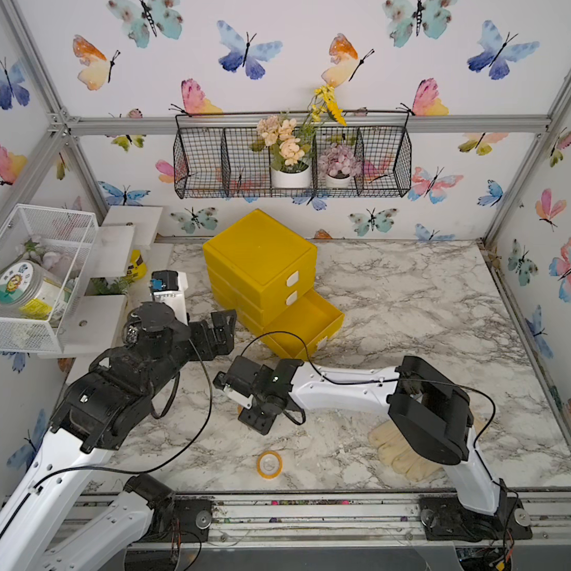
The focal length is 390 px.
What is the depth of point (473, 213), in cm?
118.4
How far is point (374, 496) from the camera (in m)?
0.787
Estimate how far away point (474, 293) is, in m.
1.109
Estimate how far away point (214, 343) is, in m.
0.605
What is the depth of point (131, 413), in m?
0.453
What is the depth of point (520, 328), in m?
1.078
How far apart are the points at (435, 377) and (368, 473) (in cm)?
39.2
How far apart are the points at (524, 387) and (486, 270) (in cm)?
36.7
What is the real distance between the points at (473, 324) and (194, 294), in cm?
76.6
